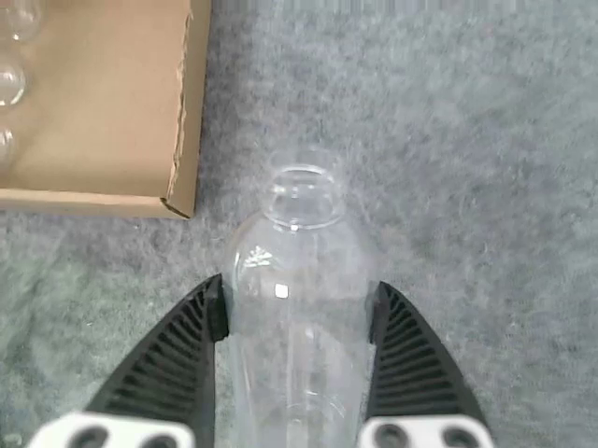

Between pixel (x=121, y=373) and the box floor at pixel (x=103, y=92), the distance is 25cm.
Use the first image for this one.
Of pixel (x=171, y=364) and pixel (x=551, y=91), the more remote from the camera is pixel (x=551, y=91).
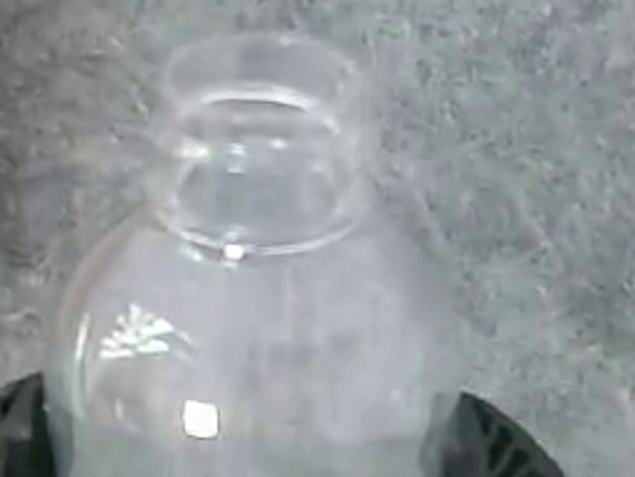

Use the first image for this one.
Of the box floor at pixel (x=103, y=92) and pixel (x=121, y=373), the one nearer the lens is pixel (x=121, y=373).
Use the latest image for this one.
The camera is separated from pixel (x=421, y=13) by 27cm.
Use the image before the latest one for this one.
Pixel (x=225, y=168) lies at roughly 27cm from the camera.
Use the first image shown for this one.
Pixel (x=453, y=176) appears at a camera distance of 27cm.
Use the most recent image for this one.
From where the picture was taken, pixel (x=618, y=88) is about 26cm away.
